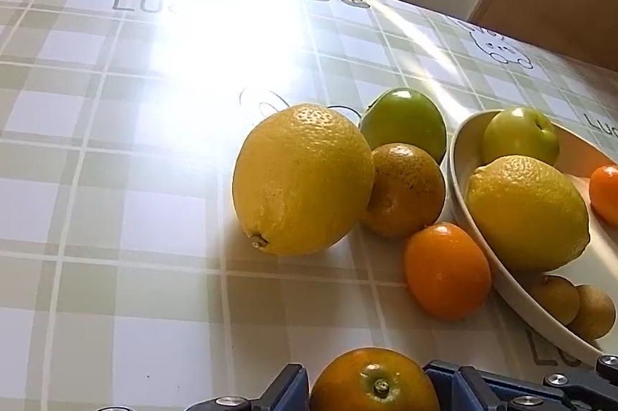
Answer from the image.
Would a left-to-right scan of this photo reach the green fruit at x=403, y=116 before the lemon at x=304, y=164?
[A] yes [B] no
Answer:
[B] no
Moving your eyes downward from the top of the picture, which do you hit first: the green fruit at x=403, y=116 or the orange at x=446, y=267?
[A] the orange [B] the green fruit
Answer:
[B] the green fruit
If the wrist camera were rolled a half turn about its viewing axis before the shot, which side of the lemon at x=304, y=164 would the orange at x=446, y=267 appear on, right or left?
[A] right [B] left
Answer:
[B] left
Would cropping away the right half of the photo leave the orange at x=446, y=267 in it?
[A] yes [B] no
Answer:
[B] no
